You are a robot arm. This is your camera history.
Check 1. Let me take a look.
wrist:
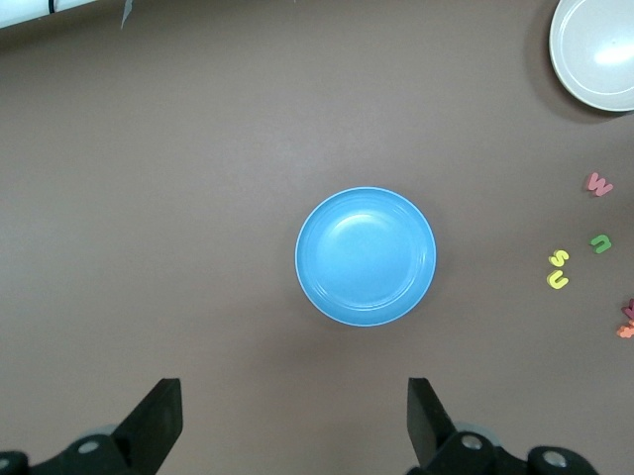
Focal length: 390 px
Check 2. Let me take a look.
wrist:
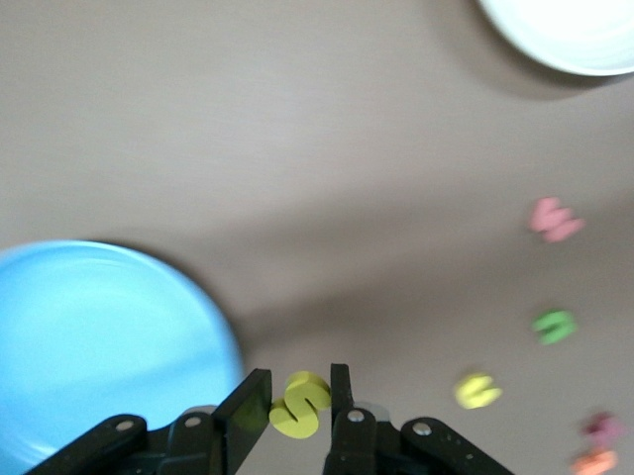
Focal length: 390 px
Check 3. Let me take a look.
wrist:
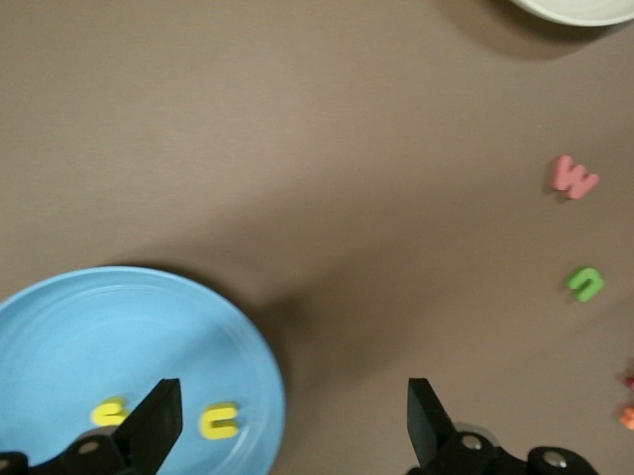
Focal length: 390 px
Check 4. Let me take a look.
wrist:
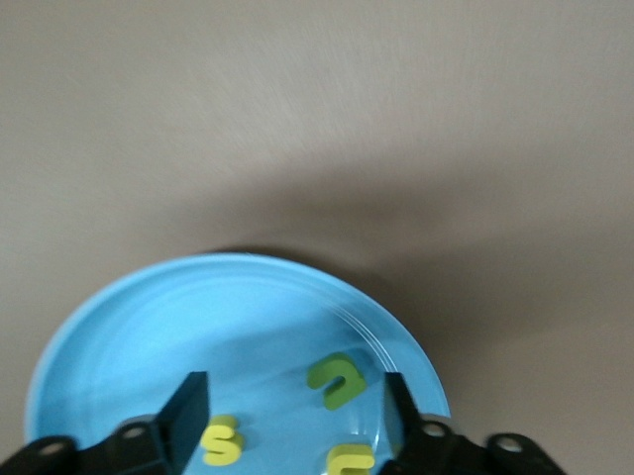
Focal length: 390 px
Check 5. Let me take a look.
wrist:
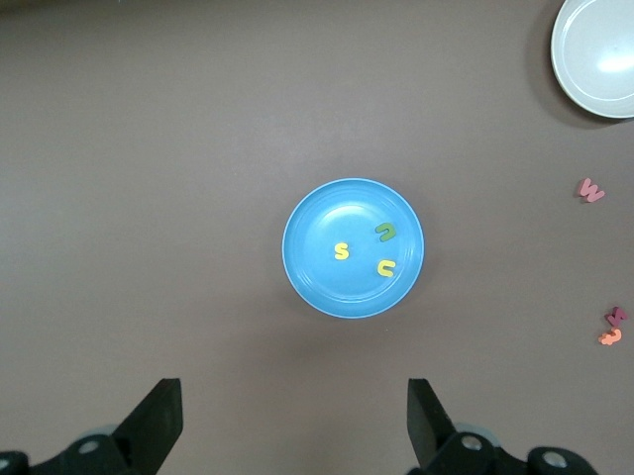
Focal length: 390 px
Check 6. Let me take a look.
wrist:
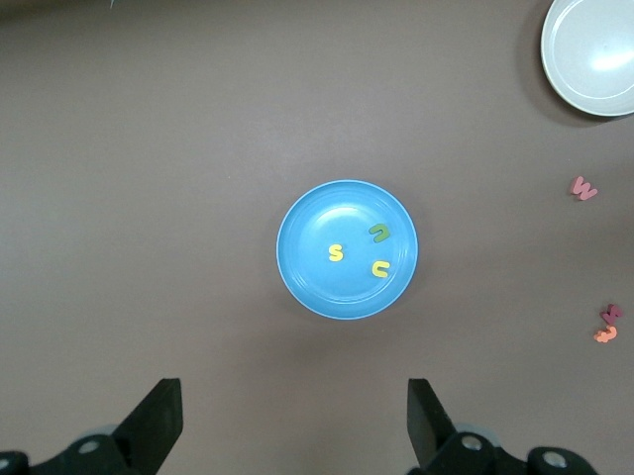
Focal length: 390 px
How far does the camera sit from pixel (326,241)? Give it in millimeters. 552
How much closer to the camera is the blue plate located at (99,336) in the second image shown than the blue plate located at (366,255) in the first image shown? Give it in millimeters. 284
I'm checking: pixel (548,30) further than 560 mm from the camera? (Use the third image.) Nope.
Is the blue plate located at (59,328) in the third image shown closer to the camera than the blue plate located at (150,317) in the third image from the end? Nope.
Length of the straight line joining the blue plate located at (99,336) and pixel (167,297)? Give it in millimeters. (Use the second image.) 59
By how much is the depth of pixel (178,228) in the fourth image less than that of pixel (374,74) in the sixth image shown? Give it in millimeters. 355
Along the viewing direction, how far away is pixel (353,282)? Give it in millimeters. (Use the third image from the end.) 183
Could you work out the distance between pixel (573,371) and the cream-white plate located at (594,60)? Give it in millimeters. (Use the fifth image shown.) 448
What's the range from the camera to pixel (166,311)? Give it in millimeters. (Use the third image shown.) 245
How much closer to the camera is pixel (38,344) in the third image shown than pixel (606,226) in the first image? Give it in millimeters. 316
